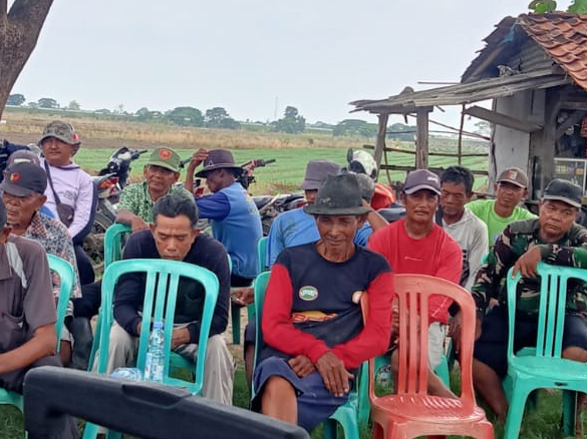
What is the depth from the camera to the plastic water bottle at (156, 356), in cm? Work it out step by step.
Edges: (162, 321), (153, 382)
Actual size across the line of sight ≈ 29.8 cm
Apparent size = √((162 - 153)² + (382 - 321)²) = 62 px
Focal length ≈ 1040 px
Distance from the camera = focal length × actual size / apparent size = 1040 × 29.8 / 62 = 499.9 cm
